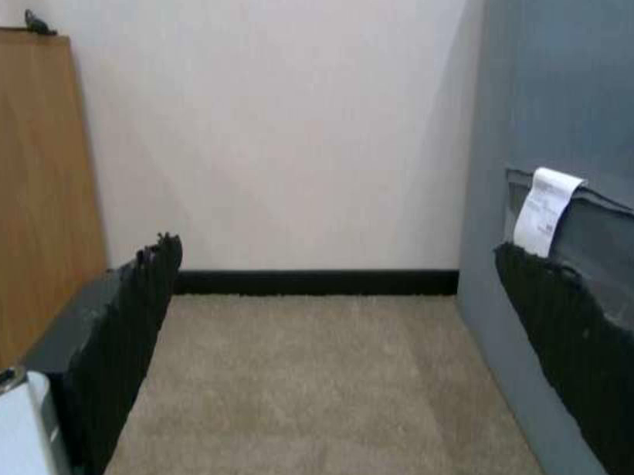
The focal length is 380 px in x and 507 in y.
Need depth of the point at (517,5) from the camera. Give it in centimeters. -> 63.3cm
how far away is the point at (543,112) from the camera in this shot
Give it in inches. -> 25.0in
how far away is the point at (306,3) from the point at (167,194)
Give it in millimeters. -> 433mm
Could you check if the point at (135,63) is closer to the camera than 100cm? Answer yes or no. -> yes
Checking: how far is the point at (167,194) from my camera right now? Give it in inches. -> 33.2in
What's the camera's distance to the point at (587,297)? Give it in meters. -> 0.089m
